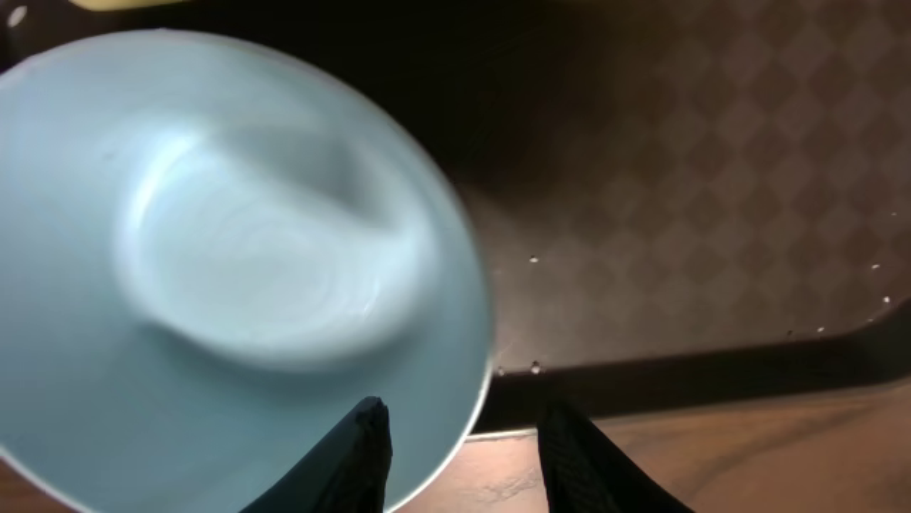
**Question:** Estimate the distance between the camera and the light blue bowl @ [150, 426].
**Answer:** The depth is 12.7 cm.

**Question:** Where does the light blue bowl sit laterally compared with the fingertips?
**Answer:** For the light blue bowl: 8.5 cm left.

